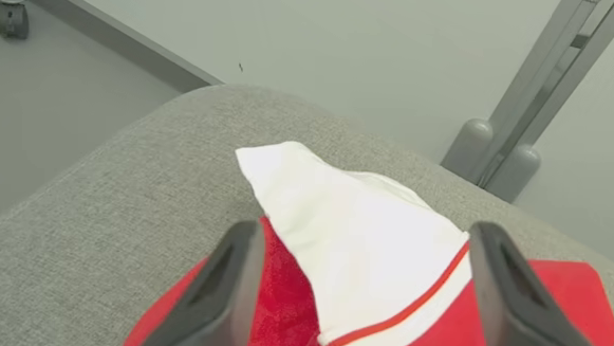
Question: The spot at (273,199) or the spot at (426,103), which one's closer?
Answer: The spot at (273,199).

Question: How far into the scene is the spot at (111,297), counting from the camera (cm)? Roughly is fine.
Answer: 22 cm.

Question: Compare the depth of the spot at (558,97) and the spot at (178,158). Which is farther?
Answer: The spot at (558,97).

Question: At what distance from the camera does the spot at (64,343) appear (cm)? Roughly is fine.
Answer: 20 cm.

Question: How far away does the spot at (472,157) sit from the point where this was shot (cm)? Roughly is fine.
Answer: 59 cm.

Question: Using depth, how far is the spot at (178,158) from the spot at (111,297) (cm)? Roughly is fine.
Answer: 9 cm.

